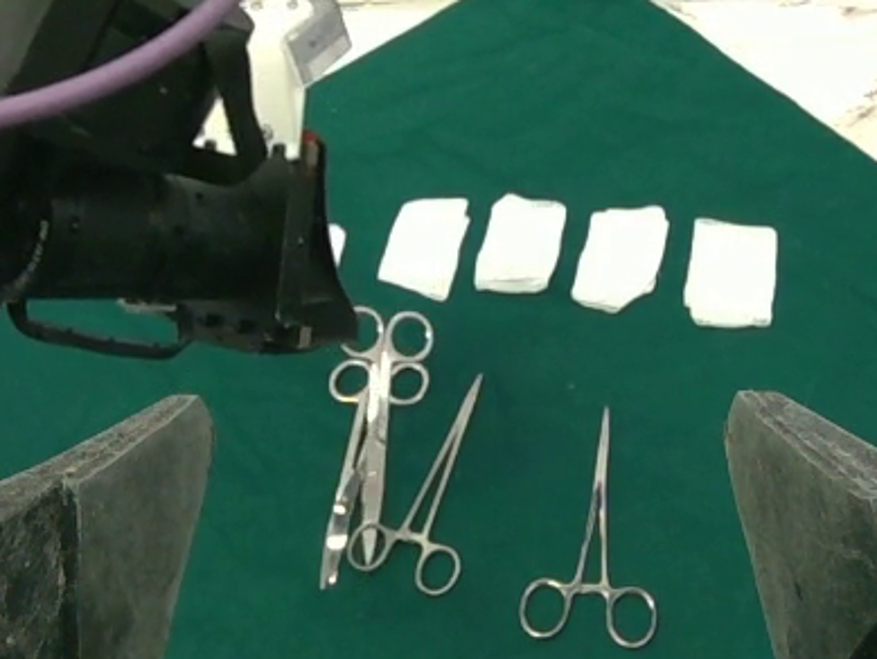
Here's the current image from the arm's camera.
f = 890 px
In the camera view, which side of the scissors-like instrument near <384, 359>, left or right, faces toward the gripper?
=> Right.
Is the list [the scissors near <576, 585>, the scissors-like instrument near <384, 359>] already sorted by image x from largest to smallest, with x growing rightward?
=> Yes.
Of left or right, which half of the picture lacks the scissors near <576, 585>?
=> Left.
